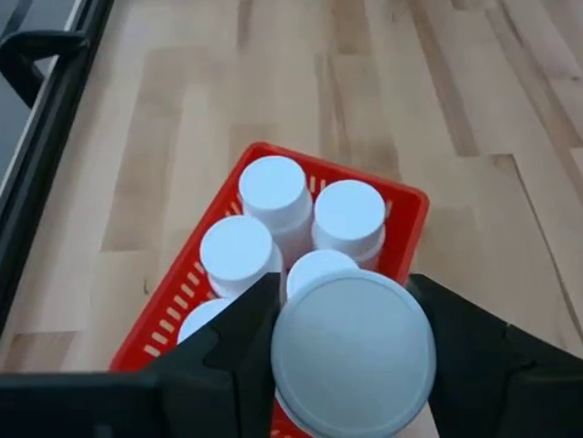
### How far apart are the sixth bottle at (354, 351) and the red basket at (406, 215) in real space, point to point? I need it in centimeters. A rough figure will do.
About 15 centimeters, straight-line.

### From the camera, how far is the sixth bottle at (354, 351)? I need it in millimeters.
81 millimeters or so.

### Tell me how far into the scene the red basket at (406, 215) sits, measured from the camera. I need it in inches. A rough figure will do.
Looks like 9 inches.

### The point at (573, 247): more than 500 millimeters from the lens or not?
no

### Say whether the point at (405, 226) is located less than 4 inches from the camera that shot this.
no

